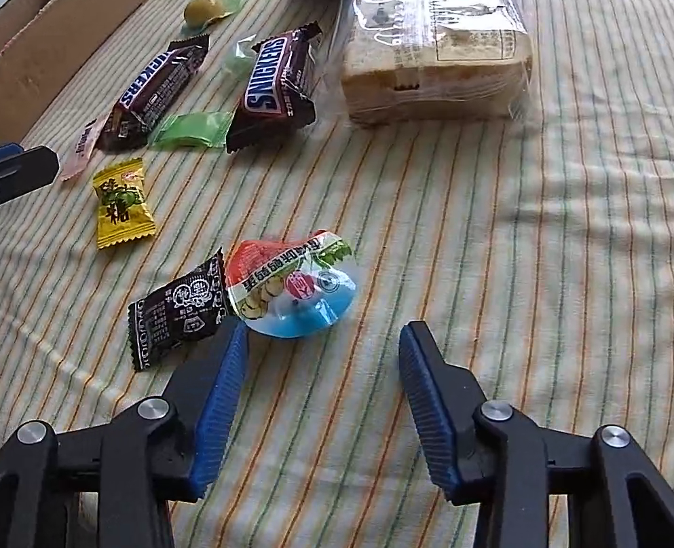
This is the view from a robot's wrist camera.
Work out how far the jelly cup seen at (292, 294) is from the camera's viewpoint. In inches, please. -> 4.6
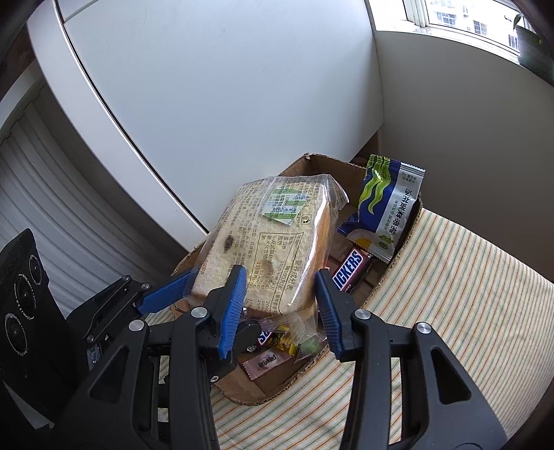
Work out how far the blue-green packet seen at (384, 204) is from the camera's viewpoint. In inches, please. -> 7.5
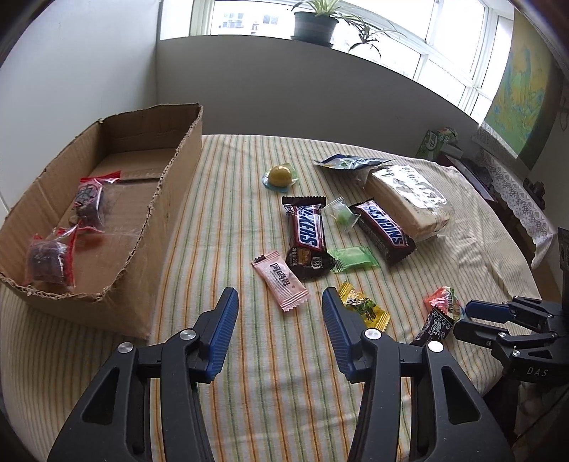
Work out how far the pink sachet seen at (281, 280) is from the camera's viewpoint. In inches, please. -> 6.0
